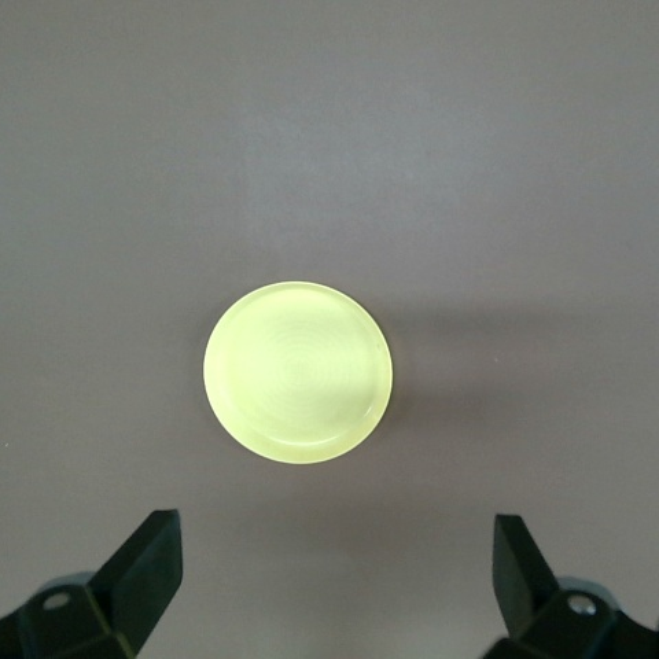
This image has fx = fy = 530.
Determine whether the gripper is lined up with the yellow plate @ column 298, row 363 to a tolerance of 2.8 centimetres. Yes or no? -> No.
The yellow plate @ column 298, row 363: how far in front of the fingers, along the direction the hand points (centimetres)? Round it. Say it as you would aloud. -> Thirty-seven centimetres.
